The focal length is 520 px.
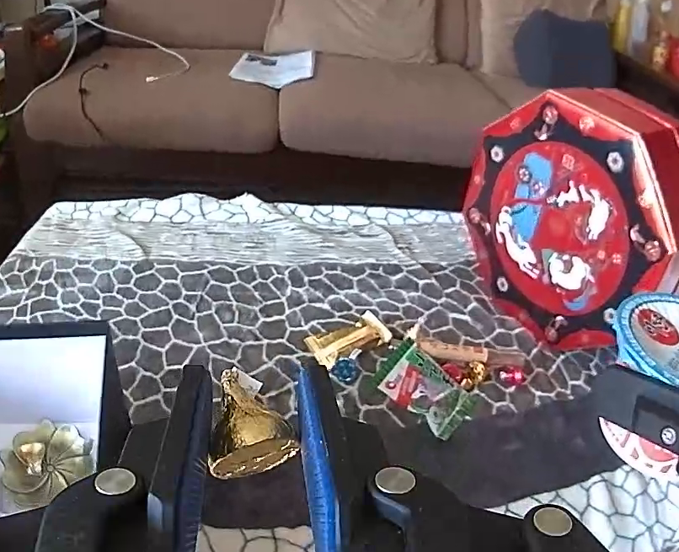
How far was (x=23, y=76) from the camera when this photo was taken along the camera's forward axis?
1.019m

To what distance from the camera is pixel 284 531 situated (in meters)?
0.351

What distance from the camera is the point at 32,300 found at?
500mm

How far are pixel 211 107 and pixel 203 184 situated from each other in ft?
0.626

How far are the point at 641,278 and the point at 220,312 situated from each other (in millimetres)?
424

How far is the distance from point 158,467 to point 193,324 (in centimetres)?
45.3

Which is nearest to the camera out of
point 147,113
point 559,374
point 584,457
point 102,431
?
point 102,431

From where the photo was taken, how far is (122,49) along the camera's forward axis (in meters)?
1.344

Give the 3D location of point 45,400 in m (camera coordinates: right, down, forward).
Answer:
(-0.230, 0.103, 0.359)

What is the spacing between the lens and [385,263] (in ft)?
2.106

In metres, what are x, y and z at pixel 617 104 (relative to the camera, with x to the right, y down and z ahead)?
(0.303, -0.174, 0.476)

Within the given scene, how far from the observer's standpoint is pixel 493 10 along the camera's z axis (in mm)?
1511

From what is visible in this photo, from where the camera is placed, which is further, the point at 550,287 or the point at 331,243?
the point at 331,243

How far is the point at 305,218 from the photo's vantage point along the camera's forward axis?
704 millimetres

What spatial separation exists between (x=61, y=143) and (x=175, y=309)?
79.6cm

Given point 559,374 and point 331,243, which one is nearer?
point 559,374

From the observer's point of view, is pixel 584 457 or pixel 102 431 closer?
pixel 102 431

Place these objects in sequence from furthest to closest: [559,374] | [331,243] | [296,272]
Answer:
[331,243] → [296,272] → [559,374]

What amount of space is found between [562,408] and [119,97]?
106.4 cm

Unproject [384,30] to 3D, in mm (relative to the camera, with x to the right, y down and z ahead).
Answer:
(156, -729, 1442)

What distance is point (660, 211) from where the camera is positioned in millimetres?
397

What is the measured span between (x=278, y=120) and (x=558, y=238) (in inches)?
31.42

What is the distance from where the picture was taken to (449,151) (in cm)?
120.7
